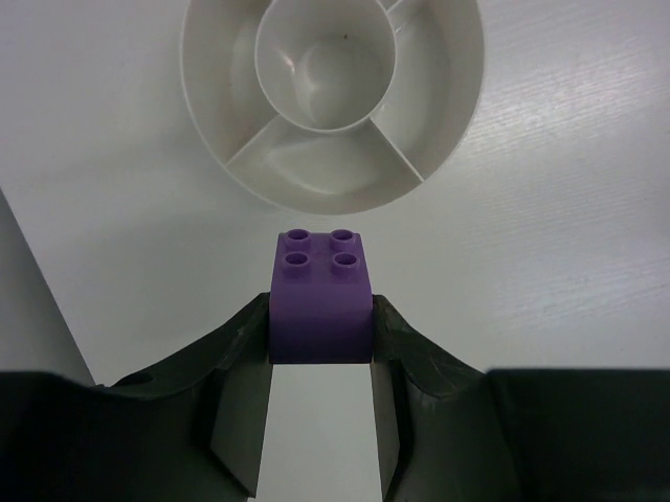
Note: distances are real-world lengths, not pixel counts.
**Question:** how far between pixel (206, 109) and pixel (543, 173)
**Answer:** Roughly 0.230 m.

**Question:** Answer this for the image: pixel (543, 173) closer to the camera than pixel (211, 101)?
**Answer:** No.

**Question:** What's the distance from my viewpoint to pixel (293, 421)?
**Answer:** Roughly 0.360 m.

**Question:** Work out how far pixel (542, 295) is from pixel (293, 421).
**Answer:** Roughly 0.233 m.

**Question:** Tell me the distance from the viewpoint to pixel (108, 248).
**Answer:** Roughly 0.332 m.

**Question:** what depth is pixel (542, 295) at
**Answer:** Roughly 0.313 m.

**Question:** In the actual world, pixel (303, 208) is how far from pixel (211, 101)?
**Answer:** Roughly 0.077 m.

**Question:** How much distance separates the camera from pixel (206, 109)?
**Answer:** Roughly 0.221 m.

